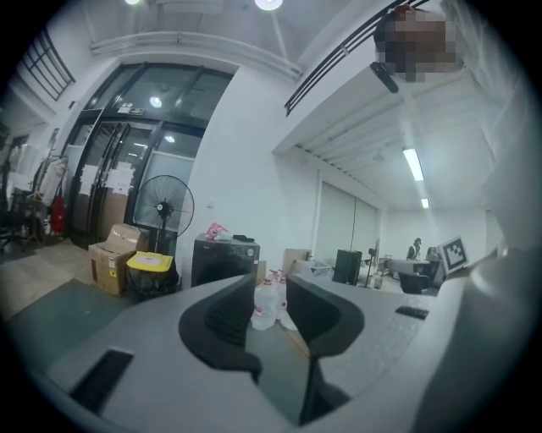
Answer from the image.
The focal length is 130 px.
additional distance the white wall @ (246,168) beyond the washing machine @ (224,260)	0.93 m
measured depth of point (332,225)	3.09 m
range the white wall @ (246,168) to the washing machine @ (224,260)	1.47 m
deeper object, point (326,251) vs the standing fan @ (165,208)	point (326,251)
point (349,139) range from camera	1.75 m
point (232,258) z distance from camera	1.07 m
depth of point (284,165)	2.28 m
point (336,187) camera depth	3.08 m
